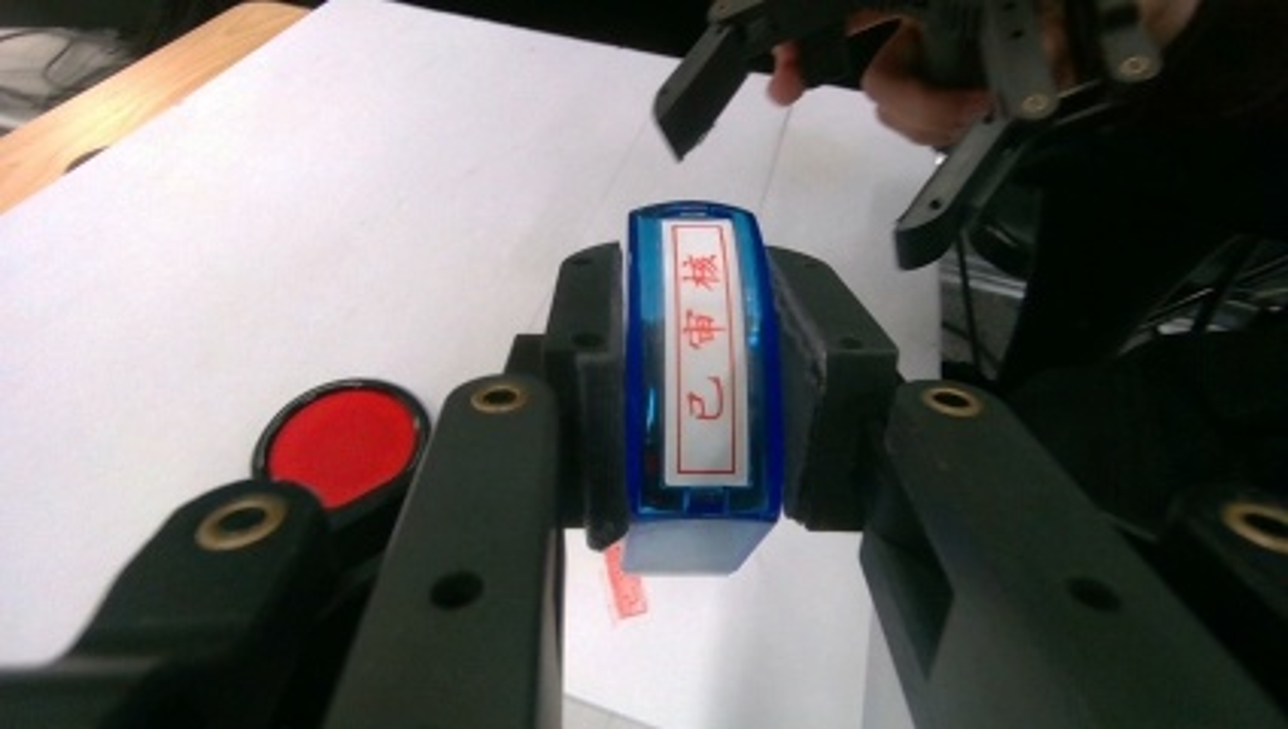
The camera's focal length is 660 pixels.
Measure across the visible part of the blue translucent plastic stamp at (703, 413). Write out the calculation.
Physical span: about 6.5 cm
Edges: (702, 573), (706, 205)
Span in the image = sqrt((706 - 702)^2 + (573 - 205)^2) = 368 px
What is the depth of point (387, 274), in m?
0.343
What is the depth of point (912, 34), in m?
0.240
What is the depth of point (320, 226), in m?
0.365
